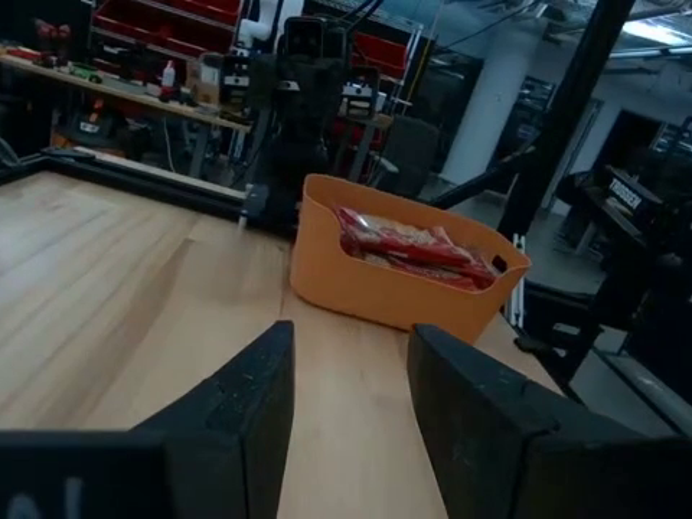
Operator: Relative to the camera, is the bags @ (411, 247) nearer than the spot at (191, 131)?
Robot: yes
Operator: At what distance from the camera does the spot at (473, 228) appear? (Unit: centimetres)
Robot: 64.2 centimetres or so.
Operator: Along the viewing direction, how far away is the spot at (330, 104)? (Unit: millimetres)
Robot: Its depth is about 528 millimetres.
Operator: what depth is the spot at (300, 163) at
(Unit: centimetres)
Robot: I'd say 70.2 centimetres.
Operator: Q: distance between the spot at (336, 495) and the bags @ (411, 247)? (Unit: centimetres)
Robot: About 31.2 centimetres, straight-line.
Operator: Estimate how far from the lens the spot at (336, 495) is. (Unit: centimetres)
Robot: Roughly 29.3 centimetres from the viewpoint.
